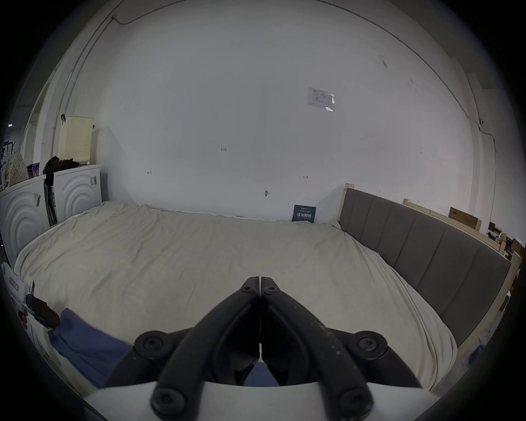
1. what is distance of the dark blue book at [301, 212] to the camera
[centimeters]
Around 116.7 centimetres
